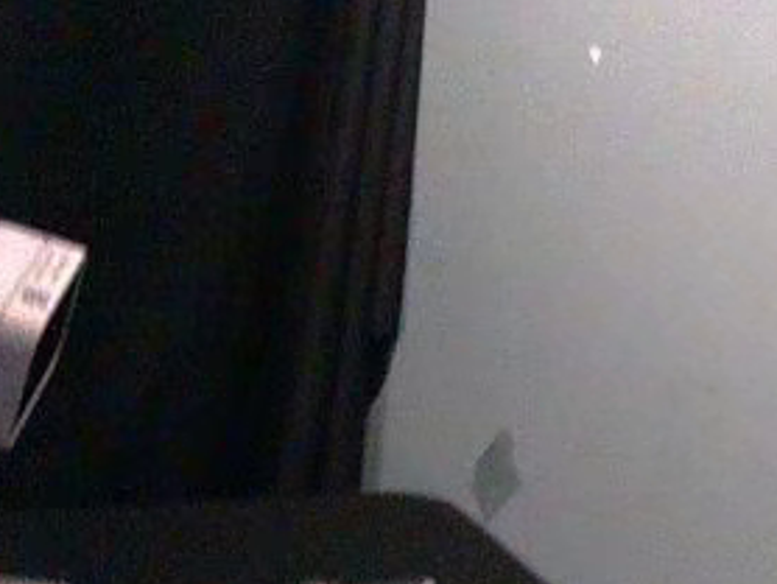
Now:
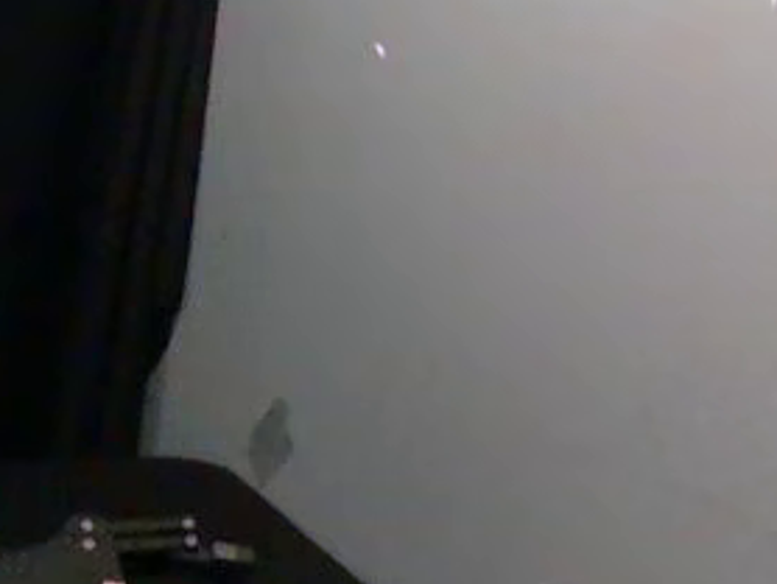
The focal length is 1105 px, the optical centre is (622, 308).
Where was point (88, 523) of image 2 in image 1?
out of view
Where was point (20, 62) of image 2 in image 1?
[238, 96]
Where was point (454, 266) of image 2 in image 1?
[688, 283]
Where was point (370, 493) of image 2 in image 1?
[603, 531]
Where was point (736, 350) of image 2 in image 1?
out of view
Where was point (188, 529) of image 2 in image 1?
out of view
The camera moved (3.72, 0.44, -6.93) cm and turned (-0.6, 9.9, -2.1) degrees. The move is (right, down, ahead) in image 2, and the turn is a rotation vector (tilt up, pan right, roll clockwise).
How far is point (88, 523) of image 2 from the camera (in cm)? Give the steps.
In image 1: out of view, so can't triangulate
Depth ≈ 44.4 cm
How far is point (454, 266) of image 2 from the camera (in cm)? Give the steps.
In image 1: (688, 283)
Lens distortion: small
Corrected for the turn = (688, 283) rotated by (0.6, -9.9, 2.1) degrees = (498, 270)
Disparity in x = 498 - 454 = 44 px
Pixels from centre = 498 - 622 = -124 px
Depth = (focal length × move right - pixels from centre × move ahead) / disparity = (1105 × 3.72 - (-124) × (-6.93)) / 44 = (4110.6 - 859.32) / 44 = 3251.28 / 44 = 73.9 cm
